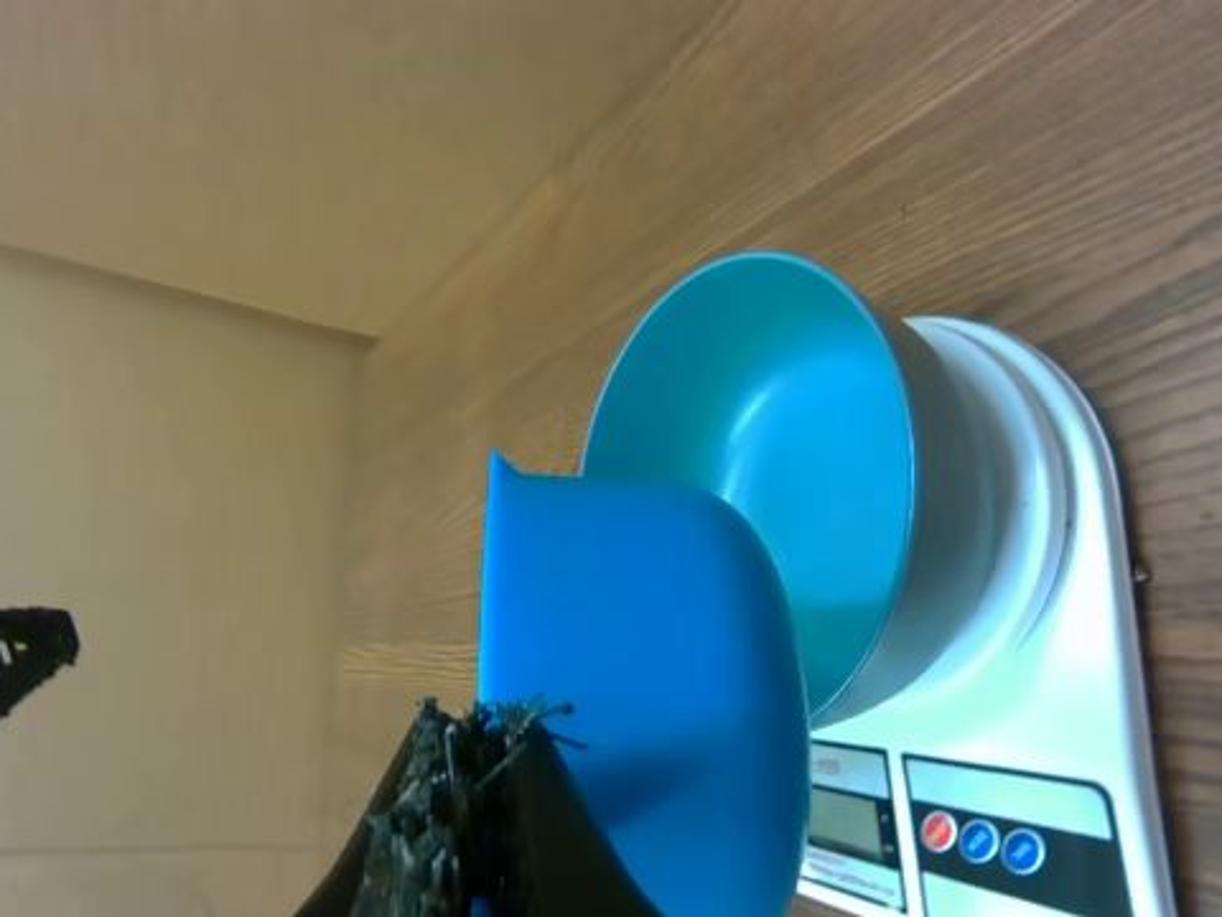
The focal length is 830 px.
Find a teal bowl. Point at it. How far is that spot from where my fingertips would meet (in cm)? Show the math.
Where the fingertips would meet: at (498, 758), depth ≈ 9.5 cm
Teal bowl: at (780, 406), depth ≈ 33.8 cm
Forward = object depth - fingertip depth = 33.8 - 9.5 = 24.3 cm
Right of the fingertips ≈ 11.5 cm
Down from the fingertips ≈ -5.5 cm
Distance = √(forward² + right² + down²) = √(24.3² + 11.5² + (-5.5)²) = 27.4 cm
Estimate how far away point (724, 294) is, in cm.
30.4
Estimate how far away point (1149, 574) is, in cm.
25.0
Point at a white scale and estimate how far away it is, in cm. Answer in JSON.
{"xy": [983, 780], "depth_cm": 26.3}
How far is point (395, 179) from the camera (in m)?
0.682
